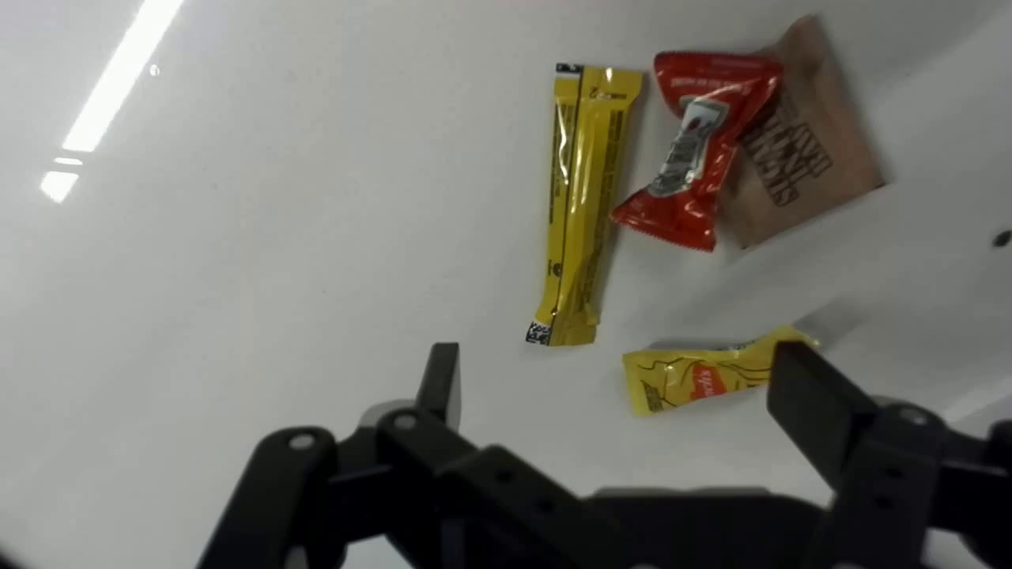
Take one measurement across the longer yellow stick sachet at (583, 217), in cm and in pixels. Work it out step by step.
Physical size ≈ 11.0 cm
Opposite edges: (569, 346), (600, 66)
Apparent size = sqrt((600 - 569)^2 + (346 - 66)^2) = 282 px
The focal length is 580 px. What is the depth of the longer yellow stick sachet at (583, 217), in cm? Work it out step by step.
Distance = focal length * physical size / apparent size = 580 * 11.0 / 282 = 22.6 cm
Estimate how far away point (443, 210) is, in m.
0.232
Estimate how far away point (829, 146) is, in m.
0.194
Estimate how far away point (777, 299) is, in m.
0.226
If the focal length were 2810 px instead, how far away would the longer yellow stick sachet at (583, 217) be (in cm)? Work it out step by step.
Distance = focal length * physical size / apparent size = 2810 * 11.0 / 282 = 109.6 cm
